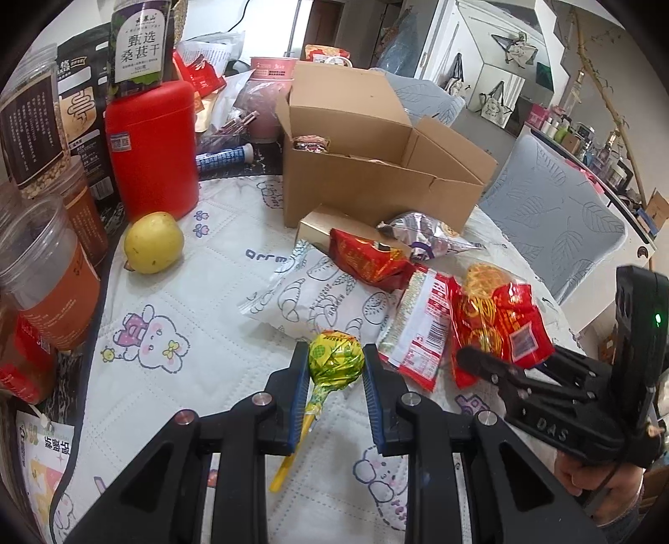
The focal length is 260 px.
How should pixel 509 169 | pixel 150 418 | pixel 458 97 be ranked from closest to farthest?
pixel 150 418, pixel 458 97, pixel 509 169

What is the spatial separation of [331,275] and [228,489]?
15.1cm

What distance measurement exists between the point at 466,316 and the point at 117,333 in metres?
0.280

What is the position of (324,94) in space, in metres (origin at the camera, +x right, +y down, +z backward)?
(-0.017, -0.344, -0.377)

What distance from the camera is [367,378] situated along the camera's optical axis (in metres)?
0.098

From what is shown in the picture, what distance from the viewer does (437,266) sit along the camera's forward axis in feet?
0.895

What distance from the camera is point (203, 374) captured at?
0.153 m

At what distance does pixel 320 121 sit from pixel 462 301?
0.368 m

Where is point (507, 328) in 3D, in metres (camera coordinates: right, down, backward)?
(0.136, 0.035, -0.165)

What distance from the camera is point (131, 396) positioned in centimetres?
12.5

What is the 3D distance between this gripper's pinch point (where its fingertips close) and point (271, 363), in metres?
0.063

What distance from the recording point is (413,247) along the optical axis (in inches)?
9.96

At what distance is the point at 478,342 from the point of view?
0.547 ft

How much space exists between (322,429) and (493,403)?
0.151m

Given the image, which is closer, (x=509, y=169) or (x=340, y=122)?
(x=340, y=122)

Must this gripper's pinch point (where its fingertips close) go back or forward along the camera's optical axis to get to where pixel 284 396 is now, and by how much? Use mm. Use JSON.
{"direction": "back", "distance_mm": 48}

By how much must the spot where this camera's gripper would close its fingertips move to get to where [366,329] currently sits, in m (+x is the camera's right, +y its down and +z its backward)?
(0.023, -0.004, -0.040)

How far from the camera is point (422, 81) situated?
0.622 m

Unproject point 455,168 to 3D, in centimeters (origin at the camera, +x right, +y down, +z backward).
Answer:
(17.4, -16.4, -31.2)

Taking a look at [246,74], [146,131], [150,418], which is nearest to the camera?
[150,418]

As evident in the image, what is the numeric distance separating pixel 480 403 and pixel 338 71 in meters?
0.641

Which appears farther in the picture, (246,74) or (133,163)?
(246,74)

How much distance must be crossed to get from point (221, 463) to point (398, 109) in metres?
0.558

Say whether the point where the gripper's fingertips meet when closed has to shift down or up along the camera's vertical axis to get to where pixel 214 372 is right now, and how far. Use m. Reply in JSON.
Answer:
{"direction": "down", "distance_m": 0.027}

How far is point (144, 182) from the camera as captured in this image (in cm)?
18.8

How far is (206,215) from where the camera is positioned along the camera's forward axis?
0.844 ft

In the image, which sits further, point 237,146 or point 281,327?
point 237,146
